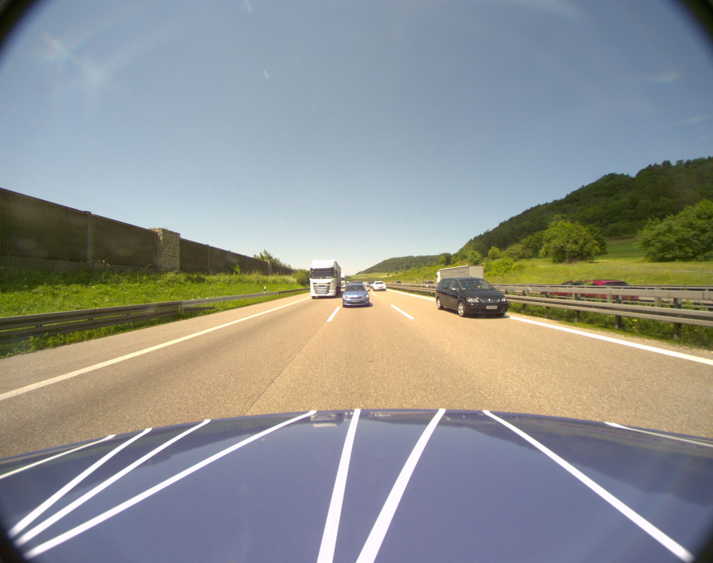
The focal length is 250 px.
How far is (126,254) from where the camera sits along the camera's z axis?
16.3m

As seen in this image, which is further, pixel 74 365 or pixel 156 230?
pixel 156 230

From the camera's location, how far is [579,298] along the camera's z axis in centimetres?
932

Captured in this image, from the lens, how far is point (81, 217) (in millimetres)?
13527

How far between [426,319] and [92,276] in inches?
676

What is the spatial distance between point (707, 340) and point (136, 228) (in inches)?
1020

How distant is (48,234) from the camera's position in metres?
12.0

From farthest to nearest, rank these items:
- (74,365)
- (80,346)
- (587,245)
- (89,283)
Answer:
(587,245)
(89,283)
(80,346)
(74,365)

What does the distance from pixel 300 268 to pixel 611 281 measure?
68.1 metres

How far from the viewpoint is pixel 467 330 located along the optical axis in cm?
810

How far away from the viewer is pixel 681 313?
622 centimetres

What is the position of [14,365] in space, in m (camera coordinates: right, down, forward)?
(-7.88, 1.86, 5.75)

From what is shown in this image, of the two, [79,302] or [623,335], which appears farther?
[79,302]

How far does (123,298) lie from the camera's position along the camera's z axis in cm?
1316

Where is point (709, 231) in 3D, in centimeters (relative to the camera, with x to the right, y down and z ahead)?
(5755, -862, 4095)

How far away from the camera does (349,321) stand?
34.5ft

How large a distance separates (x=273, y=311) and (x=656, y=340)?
611 inches

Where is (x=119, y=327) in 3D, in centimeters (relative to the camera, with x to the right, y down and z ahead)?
(-850, 155, 894)

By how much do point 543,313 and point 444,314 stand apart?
3.85 m

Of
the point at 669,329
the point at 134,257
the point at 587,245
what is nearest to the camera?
the point at 669,329

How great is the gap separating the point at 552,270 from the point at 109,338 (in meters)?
53.3

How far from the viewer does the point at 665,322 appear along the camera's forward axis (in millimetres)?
5742

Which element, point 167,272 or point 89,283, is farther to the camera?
point 167,272
